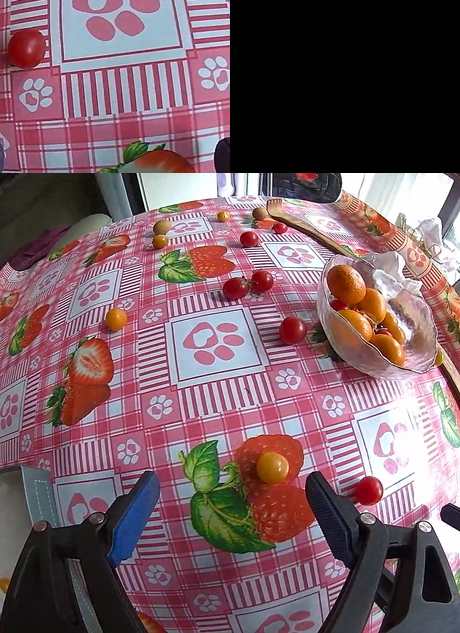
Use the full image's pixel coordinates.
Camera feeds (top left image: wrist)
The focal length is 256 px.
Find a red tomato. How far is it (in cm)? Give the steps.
Location: (26, 48)
Opposite edges: (21, 68), (31, 28)
Apparent size = sqrt((31 - 21)^2 + (68 - 28)^2) = 41 px
Actual size: about 2.1 cm
Depth = focal length * actual size / apparent size = 256 * 2.1 / 41 = 13.1 cm
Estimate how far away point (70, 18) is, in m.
0.142
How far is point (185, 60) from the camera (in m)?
0.130
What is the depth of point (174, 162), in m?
0.123
